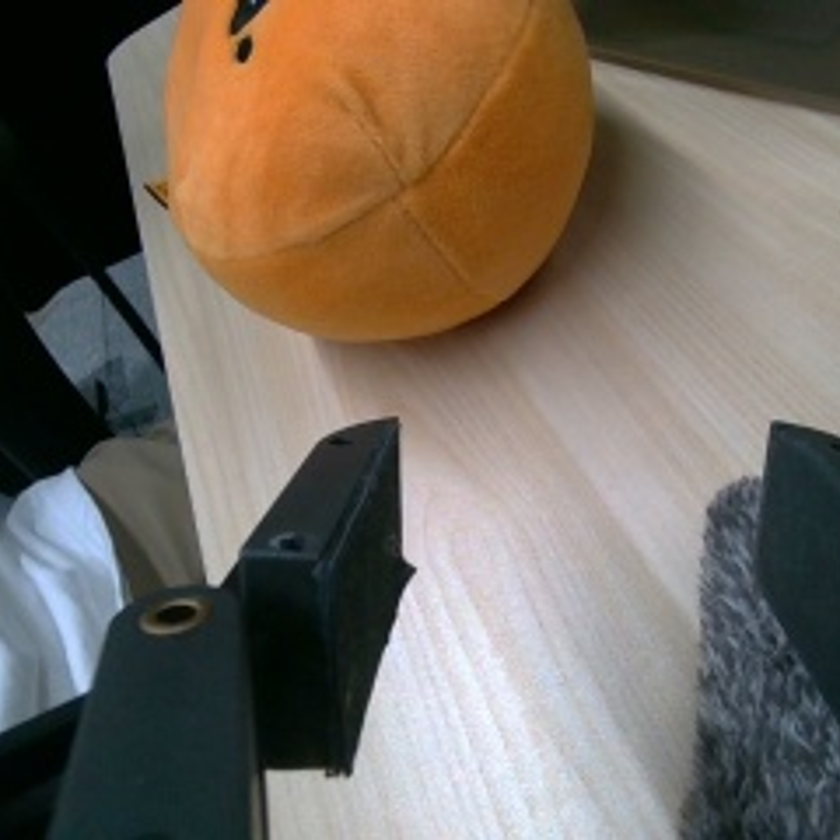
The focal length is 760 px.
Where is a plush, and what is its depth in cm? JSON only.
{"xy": [379, 120], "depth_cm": 16.4}
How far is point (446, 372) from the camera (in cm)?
22.7
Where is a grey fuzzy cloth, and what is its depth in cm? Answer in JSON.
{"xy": [782, 785], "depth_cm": 11.9}
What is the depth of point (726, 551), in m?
0.14
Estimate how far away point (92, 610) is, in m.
0.32
